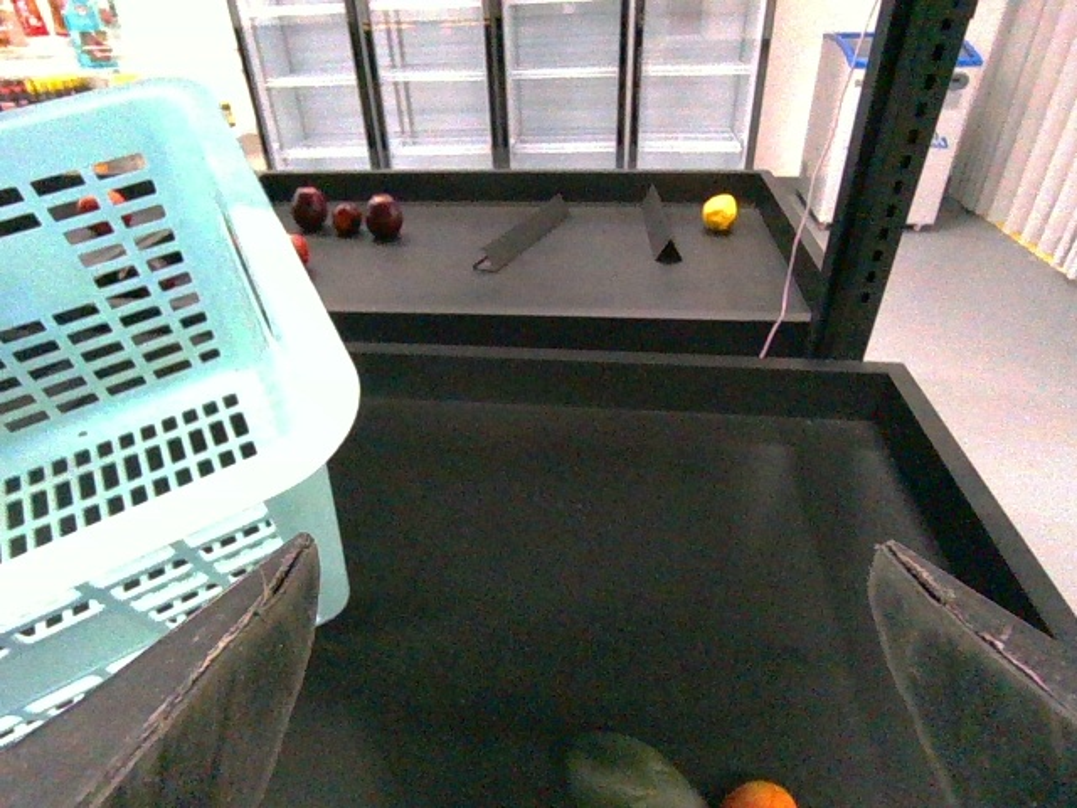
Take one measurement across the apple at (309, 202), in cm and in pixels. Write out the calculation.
Actual span ≈ 8.9 cm
Edges: (309, 187), (309, 231)
Span in the image = 231 - 187 = 44 px
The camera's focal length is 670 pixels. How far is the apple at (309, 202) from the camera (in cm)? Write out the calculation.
Depth = focal length · actual span / span in the image = 670 · 8.9 / 44 = 135.5 cm
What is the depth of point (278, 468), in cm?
19.4
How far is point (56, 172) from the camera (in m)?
0.341
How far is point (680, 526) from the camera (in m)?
0.690
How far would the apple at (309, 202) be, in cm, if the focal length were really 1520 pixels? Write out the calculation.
Depth = focal length · actual span / span in the image = 1520 · 8.9 / 44 = 307.5 cm
